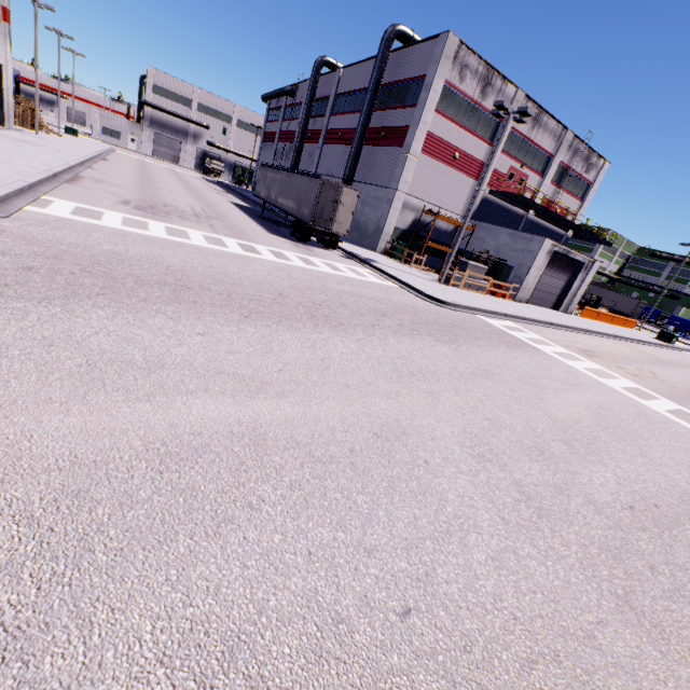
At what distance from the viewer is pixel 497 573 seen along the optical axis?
11.5 ft

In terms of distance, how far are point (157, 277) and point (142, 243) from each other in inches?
129

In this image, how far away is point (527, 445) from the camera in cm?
624

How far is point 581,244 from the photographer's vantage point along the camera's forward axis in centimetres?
7650

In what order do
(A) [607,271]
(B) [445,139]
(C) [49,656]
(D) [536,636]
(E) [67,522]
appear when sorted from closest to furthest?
(C) [49,656], (E) [67,522], (D) [536,636], (B) [445,139], (A) [607,271]

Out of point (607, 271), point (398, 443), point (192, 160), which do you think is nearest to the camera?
point (398, 443)

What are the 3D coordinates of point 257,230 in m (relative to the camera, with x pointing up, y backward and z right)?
(6.93, -20.83, -5.30)

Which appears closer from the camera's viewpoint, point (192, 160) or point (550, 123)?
point (550, 123)

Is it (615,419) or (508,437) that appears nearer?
(508,437)

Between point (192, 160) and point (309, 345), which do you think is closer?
point (309, 345)

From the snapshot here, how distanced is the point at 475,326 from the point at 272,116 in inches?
2136

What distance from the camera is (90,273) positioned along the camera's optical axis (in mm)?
7258

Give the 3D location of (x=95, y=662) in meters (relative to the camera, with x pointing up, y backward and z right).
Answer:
(-1.89, -2.05, -1.48)

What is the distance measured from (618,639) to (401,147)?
2937 centimetres

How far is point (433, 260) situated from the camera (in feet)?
104

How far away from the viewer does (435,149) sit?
2645 cm

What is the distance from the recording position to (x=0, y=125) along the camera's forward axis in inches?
1138

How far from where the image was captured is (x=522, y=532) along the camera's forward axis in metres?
4.17

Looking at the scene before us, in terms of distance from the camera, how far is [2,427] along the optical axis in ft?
10.8

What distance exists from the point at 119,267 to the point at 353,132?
3117 centimetres

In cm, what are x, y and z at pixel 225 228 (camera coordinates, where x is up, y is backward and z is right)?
(610, -1798, -621)

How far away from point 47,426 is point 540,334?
19483 millimetres

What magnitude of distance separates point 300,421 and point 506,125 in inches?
840
